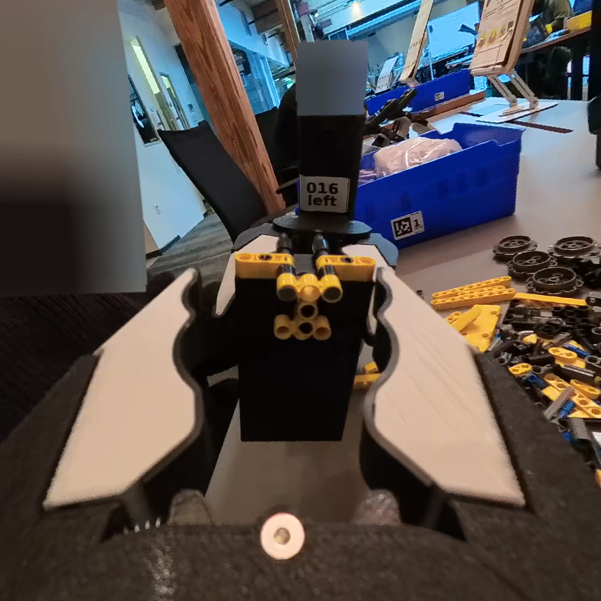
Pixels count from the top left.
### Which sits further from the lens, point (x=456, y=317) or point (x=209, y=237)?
Point (x=209, y=237).

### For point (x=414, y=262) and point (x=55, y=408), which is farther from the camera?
Point (x=414, y=262).

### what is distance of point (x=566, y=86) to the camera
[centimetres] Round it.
407 cm.

